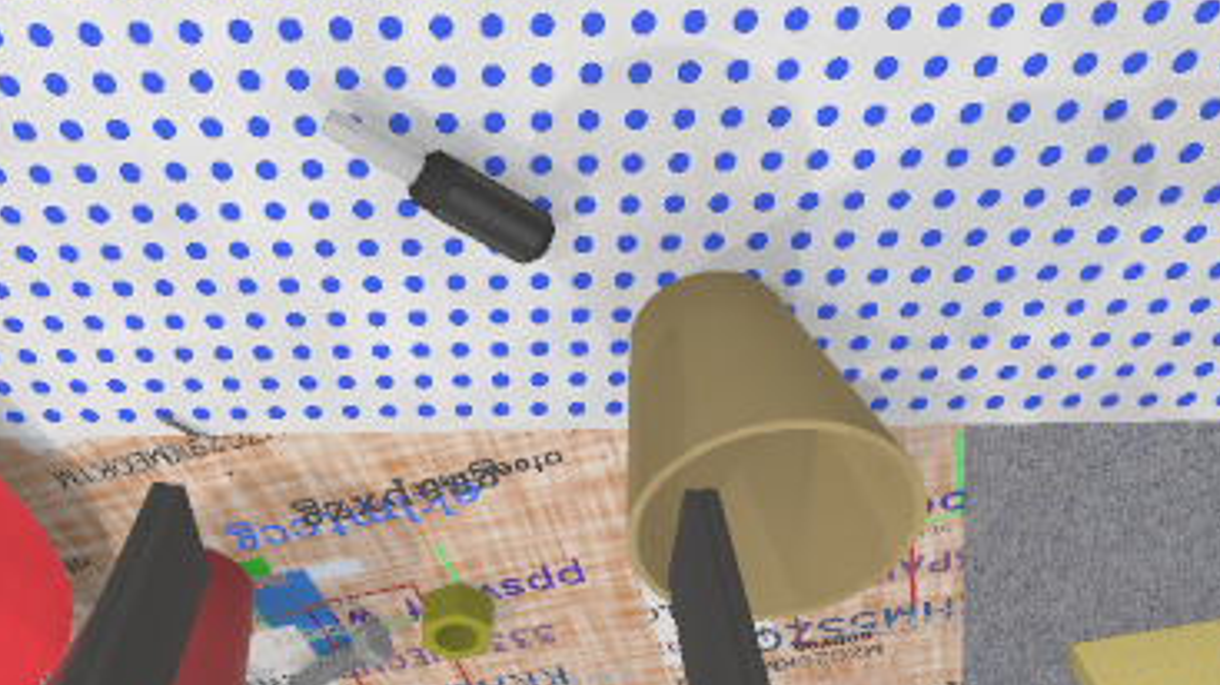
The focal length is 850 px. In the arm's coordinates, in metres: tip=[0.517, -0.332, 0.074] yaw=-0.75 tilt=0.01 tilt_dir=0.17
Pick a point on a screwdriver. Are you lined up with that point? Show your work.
Screwdriver: pixel (453, 191)
Spot straight below the gripper: (468, 130)
Offset right in the picture ≈ -0.004 m
Offset up in the picture ≈ -0.010 m
Picture right, in the arm's axes = (cos(yaw), sin(yaw)) = (cos(-0.75), sin(-0.75)) = (0.732, -0.682)
Picture up, in the arm's axes = (-sin(yaw), cos(yaw)) = (0.682, 0.732)
Move = offset right × picture right + offset up × picture up = -0.004 × (0.732, -0.682) + (-0.010) × (0.682, 0.732) = (-0.010, -0.005) m
Target = tip + move = (0.517, -0.332) + (-0.010, -0.005) = (0.507, -0.337) m
Distance to move = √((-0.010)² + (-0.005)²) = 0.011 m
Lined up (within 0.02 m)? 0.011 < 0.02, so yes
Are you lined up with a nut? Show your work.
Nut: pixel (457, 610)
Spot straight below the gripper: (468, 130)
Offset right in the picture ≈ -0.008 m
Offset up in the picture ≈ -0.219 m
Picture right, in the arm's axes = (cos(yaw), sin(yaw)) = (cos(-0.75), sin(-0.75)) = (0.732, -0.682)
Picture up, in the arm's axes = (-sin(yaw), cos(yaw)) = (0.682, 0.732)
Move = offset right × picture right + offset up × picture up = -0.008 × (0.732, -0.682) + (-0.219) × (0.682, 0.732) = (-0.155, -0.155) m
Target = tip + move = (0.517, -0.332) + (-0.155, -0.155) = (0.362, -0.487) m
Distance to move = √((-0.155)² + (-0.155)²) = 0.219 m
Lined up (within 0.02 m)? 0.219 ≥ 0.02, so no
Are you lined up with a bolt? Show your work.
Bolt: pixel (344, 656)
Spot straight below the gripper: (468, 130)
Offset right in the picture ≈ -0.063 m
Offset up in the picture ≈ -0.260 m
Picture right, in the arm's axes = (cos(yaw), sin(yaw)) = (cos(-0.75), sin(-0.75)) = (0.732, -0.682)
Picture up, in the arm's axes = (-sin(yaw), cos(yaw)) = (0.682, 0.732)
Move = offset right × picture right + offset up × picture up = -0.063 × (0.732, -0.682) + (-0.260) × (0.682, 0.732) = (-0.223, -0.147) m
Target = tip + move = (0.517, -0.332) + (-0.223, -0.147) = (0.294, -0.479) m
Distance to move = √((-0.223)² + (-0.147)²) = 0.267 m
Lined up (within 0.02 m)? 0.267 ≥ 0.02, so no
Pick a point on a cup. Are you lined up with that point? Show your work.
Cup: pixel (772, 487)
Spot straight below the gripper: (468, 130)
Offset right in the picture ≈ 0.103 m
Offset up in the picture ≈ -0.106 m
Picture right, in the arm's axes = (cos(yaw), sin(yaw)) = (cos(-0.75), sin(-0.75)) = (0.732, -0.682)
Picture up, in the arm's axes = (-sin(yaw), cos(yaw)) = (0.682, 0.732)
Move = offset right × picture right + offset up × picture up = 0.103 × (0.732, -0.682) + (-0.106) × (0.682, 0.732) = (0.003, -0.148) m
Target = tip + move = (0.517, -0.332) + (0.003, -0.148) = (0.520, -0.480) m
Distance to move = √(0.003² + (-0.148)²) = 0.148 m
Lined up (within 0.02 m)? 0.148 ≥ 0.02, so no
